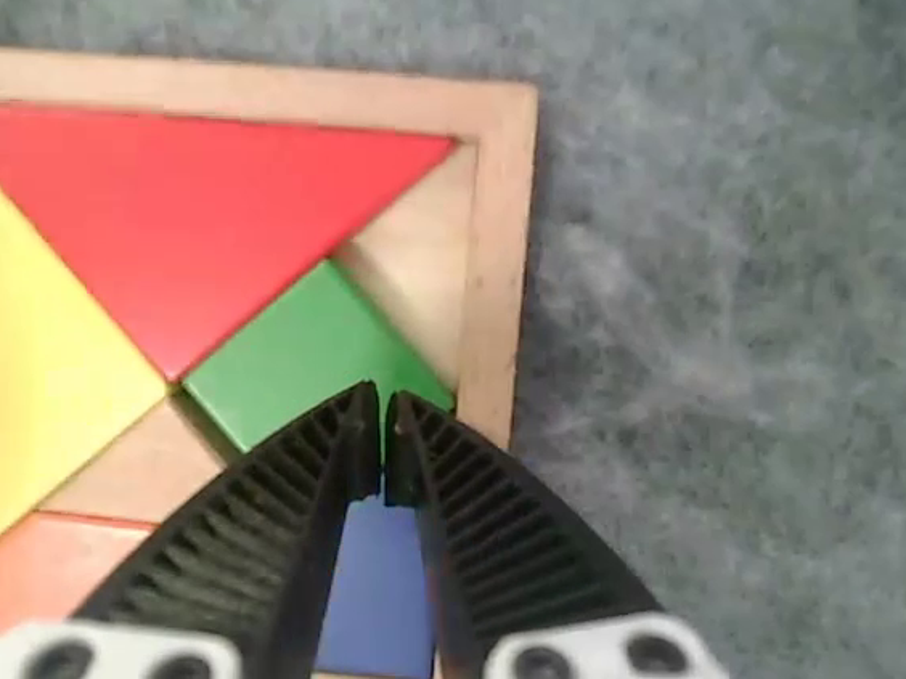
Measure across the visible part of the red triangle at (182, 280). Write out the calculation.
Real span ≈ 4.9 cm
Opposite edges: (176, 378), (194, 119)
Span in pixels = √((194 - 176)² + (378 - 119)²) = 260 px
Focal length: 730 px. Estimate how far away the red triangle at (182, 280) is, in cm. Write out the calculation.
Distance = focal length × real span / span in pixels = 730 × 4.9 / 260 = 13.8 cm
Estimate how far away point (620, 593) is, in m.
0.083
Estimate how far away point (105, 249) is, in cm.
13.9
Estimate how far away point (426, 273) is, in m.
0.136
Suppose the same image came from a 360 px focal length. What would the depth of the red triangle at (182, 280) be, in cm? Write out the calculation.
Distance = focal length × real span / span in pixels = 360 × 4.9 / 260 = 6.8 cm
